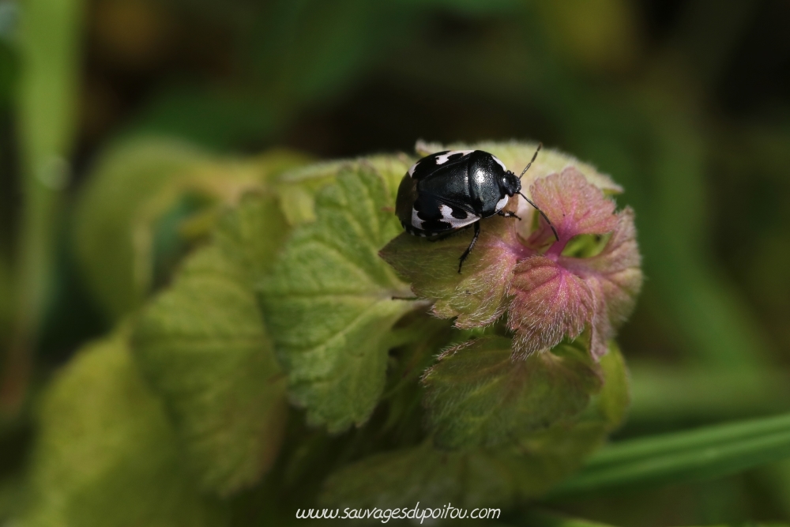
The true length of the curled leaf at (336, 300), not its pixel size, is 14 millimeters.
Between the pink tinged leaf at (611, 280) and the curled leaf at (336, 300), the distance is 14 millimeters.
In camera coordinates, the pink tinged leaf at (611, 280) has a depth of 57 millimeters.
